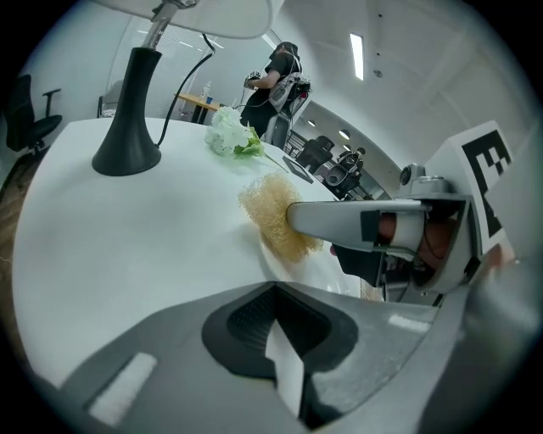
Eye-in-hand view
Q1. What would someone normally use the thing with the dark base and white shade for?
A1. Lighting up a space.

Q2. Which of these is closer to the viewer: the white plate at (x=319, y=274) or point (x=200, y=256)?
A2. Point (x=200, y=256).

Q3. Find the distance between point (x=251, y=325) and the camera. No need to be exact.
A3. 6 cm.

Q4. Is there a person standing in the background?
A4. Yes, someone in dark clothes is standing beyond the table.

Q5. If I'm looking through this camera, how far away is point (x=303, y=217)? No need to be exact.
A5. 10 cm.

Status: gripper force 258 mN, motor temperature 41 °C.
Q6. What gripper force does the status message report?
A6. The reported gripper force is 258 mN.

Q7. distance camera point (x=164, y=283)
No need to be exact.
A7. 7 cm.

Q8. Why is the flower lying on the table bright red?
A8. It's not red; it's pale whitish-green.

